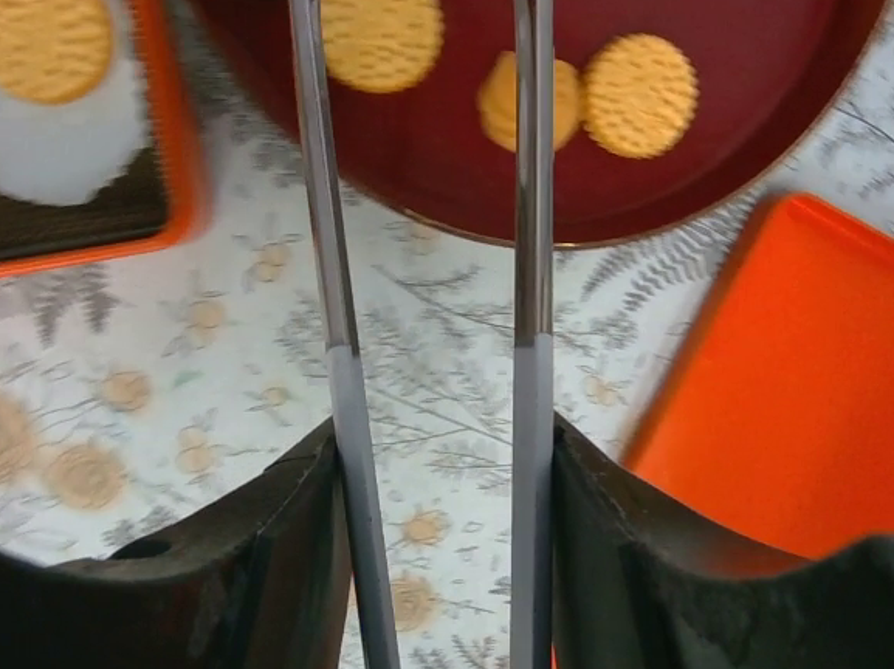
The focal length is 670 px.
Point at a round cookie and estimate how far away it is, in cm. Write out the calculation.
Pixel: (643, 92)
Endpoints: (641, 34), (641, 158)
Size in the image = 158 - 34 = 124 px
Physical size ≈ 4.9 cm
Distance = focal length * physical size / size in the image = 670 * 4.9 / 124 = 26.5 cm
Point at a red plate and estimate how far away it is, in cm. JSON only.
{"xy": [770, 33], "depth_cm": 29.0}
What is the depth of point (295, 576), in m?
0.08
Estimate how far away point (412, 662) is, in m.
0.31
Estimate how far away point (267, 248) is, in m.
0.27
